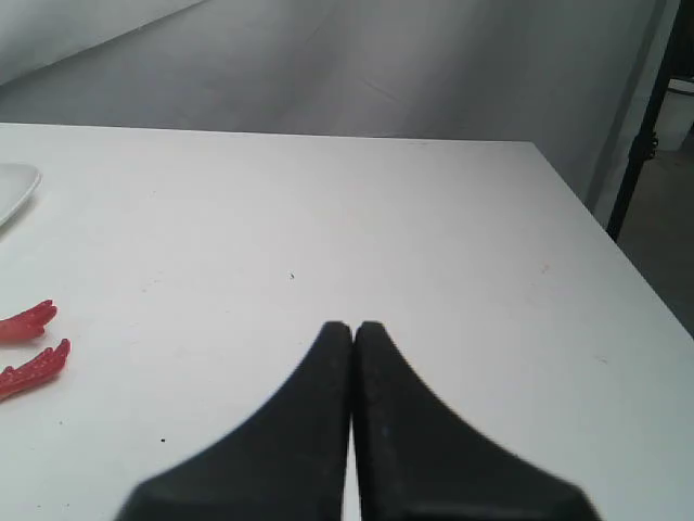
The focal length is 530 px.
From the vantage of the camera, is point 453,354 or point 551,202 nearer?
point 453,354

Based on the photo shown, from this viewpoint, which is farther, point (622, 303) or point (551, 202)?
point (551, 202)

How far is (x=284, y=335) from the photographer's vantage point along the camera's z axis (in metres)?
0.381

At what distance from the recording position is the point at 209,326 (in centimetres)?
38.4

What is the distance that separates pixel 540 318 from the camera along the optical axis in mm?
415

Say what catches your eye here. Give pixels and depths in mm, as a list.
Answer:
- black stand leg (640, 142): 914 mm

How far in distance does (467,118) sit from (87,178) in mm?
606

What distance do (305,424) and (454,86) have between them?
2.844ft

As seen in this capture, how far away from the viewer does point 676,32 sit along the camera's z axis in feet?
2.713

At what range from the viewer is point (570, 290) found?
44.7 cm

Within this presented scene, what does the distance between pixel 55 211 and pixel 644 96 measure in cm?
87.7

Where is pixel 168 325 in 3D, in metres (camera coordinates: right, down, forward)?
(-0.126, 0.062, 0.383)

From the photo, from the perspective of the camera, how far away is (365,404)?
8.7 centimetres

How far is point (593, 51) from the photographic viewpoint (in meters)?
0.842

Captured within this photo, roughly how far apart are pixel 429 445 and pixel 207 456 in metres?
0.027

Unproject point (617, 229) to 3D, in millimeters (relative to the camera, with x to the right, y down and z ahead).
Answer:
(505, -16, 1000)

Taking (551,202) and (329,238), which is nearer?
(329,238)

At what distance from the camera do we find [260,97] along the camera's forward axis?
89.2 cm
